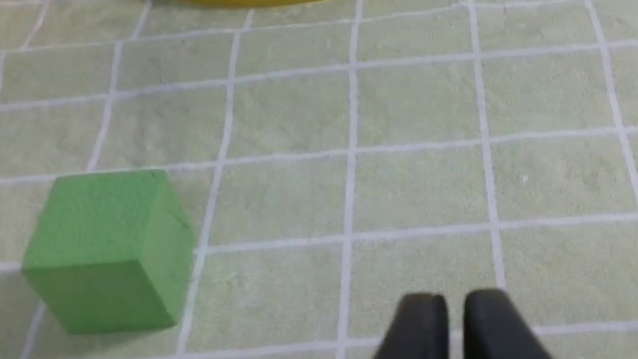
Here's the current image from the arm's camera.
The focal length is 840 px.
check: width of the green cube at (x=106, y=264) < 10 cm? yes
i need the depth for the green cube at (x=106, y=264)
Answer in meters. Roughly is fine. about 0.24 m
